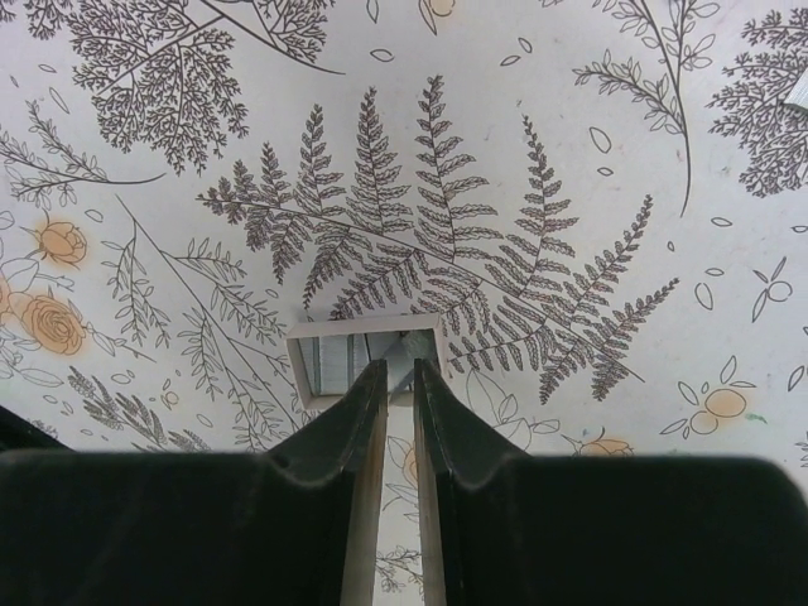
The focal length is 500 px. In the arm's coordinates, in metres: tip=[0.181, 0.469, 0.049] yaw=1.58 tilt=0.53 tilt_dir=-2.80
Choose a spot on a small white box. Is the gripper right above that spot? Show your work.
Small white box: pixel (357, 327)
Going straight down, the gripper lands at: (415, 334)
Gap right in the image ≈ -0.020 m
Gap up in the image ≈ 0.002 m
Image right, in the arm's axes = (cos(yaw), sin(yaw)) = (cos(1.58), sin(1.58)) = (-0.009, 1.000)
Image up, in the arm's axes = (-sin(yaw), cos(yaw)) = (-1.000, -0.009)
Move = gap right × image right + gap up × image up = -0.020 × (-0.009, 1.000) + 0.002 × (-1.000, -0.009) = (-0.002, -0.020) m
New position = tip + move = (0.181, 0.469) + (-0.002, -0.020) = (0.179, 0.449) m
Distance to move = √((-0.002)² + (-0.020)²) = 0.02010 m
Lined up (within 0.02 m)? 0.02010 ≥ 0.02, so no
